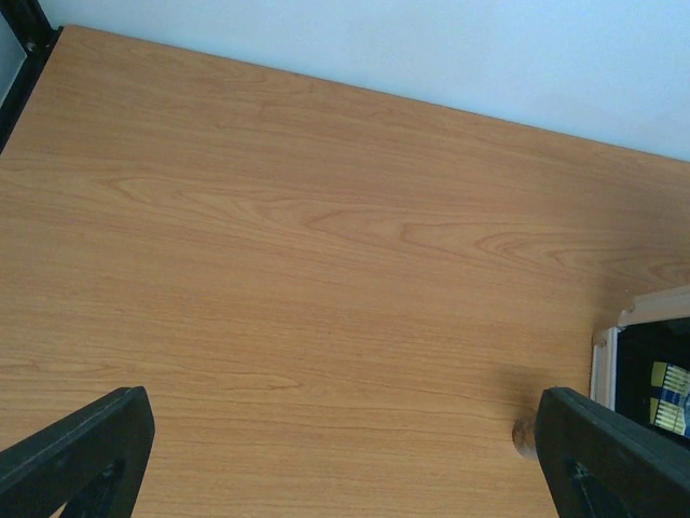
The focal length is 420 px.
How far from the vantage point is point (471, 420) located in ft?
1.351

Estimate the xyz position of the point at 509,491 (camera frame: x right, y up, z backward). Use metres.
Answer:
(0.159, -0.217, -0.394)

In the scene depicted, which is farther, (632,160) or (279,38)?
(632,160)

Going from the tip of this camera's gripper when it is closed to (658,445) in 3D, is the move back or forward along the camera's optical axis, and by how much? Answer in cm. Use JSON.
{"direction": "back", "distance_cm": 2.9}

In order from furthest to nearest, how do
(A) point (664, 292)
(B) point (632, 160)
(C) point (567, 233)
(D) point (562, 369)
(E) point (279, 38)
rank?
(B) point (632, 160), (C) point (567, 233), (E) point (279, 38), (D) point (562, 369), (A) point (664, 292)

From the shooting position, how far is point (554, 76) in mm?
508

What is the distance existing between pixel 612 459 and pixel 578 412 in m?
0.010

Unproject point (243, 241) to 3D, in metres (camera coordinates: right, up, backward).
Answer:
(-0.100, 0.021, -0.432)

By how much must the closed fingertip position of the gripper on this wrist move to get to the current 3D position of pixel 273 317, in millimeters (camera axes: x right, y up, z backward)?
(-66, -20, -313)

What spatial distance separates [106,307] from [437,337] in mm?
320

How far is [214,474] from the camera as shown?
34.8 centimetres

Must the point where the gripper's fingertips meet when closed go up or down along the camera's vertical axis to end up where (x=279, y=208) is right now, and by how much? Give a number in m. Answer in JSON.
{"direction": "up", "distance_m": 0.091}

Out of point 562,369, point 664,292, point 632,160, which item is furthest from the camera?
point 632,160

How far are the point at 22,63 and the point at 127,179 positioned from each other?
0.229 meters

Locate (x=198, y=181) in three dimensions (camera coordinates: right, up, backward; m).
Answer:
(-0.151, 0.084, -0.447)

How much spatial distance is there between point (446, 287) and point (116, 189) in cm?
35.9

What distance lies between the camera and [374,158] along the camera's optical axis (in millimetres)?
507

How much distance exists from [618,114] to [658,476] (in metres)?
0.637

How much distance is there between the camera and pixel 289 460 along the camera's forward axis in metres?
0.364

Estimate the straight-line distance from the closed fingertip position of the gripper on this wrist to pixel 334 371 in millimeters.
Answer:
314

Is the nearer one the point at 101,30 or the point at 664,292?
the point at 664,292

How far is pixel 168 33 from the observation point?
49.7 centimetres

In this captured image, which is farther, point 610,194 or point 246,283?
point 610,194

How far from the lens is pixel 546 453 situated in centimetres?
9.2

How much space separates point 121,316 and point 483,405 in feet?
1.169

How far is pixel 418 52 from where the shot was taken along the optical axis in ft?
1.619

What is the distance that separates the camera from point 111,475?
0.266 feet
